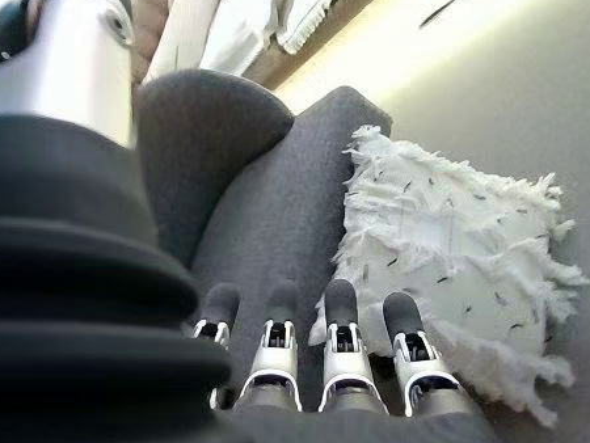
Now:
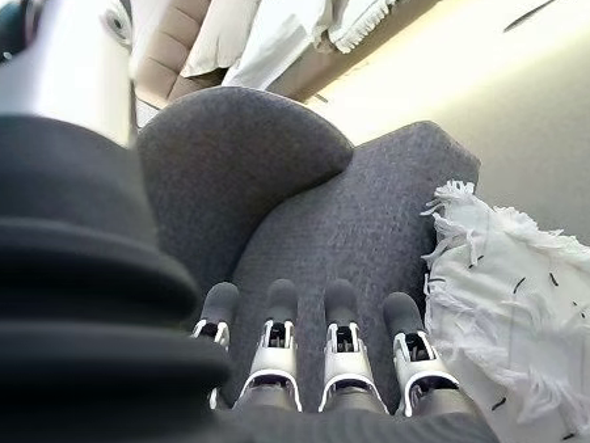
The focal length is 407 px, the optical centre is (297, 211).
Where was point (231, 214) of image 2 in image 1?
[194, 186]
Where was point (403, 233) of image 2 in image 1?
[329, 166]
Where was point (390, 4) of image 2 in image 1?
[325, 9]
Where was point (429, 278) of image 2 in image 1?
[347, 194]
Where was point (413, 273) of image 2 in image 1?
[337, 194]
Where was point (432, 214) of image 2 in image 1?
[350, 151]
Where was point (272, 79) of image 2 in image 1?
hidden
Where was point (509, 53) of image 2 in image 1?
[424, 44]
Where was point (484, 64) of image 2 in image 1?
[406, 55]
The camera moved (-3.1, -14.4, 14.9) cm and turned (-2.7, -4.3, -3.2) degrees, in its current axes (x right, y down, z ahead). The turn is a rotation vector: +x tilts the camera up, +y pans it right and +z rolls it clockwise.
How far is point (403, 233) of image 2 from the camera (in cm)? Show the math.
Match in image 1: (329, 166)
Lens distortion: small
Without the rotation = (329, 166) rotated by (2.7, 4.3, 3.2) degrees = (363, 149)
Disparity in y = 149 − 233 = -84 px
Pixels from centre = 149 − 211 = -62 px
Depth = (focal length × move down − pixels from centre × move ahead) ÷ disparity = (407 × (-14.4) − (-62) × 14.9) ÷ (-84) = (-5860.8 − (-923.8)) ÷ (-84) = -4937 ÷ (-84) = 58.8 cm
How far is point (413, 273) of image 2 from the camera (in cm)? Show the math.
Match in image 1: (337, 194)
Lens distortion: small
Without the rotation = (337, 194) rotated by (2.7, 4.3, 3.2) degrees = (370, 178)
Disparity in y = 178 − 273 = -95 px
Pixels from centre = 178 − 211 = -33 px
Depth = (focal length × move down − pixels from centre × move ahead) ÷ disparity = (407 × (-14.4) − (-33) × 14.9) ÷ (-95) = (-5860.8 − (-491.7)) ÷ (-95) = -5369.1 ÷ (-95) = 56.5 cm
